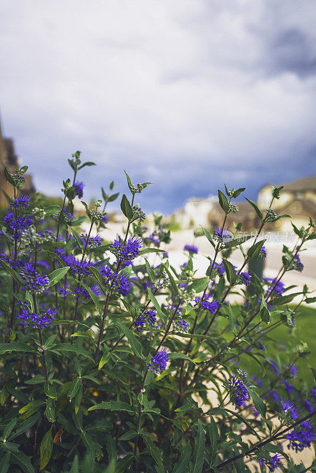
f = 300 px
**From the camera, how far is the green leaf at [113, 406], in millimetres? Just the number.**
364

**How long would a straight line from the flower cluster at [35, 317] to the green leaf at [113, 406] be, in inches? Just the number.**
5.6

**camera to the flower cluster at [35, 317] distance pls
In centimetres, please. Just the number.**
36.0

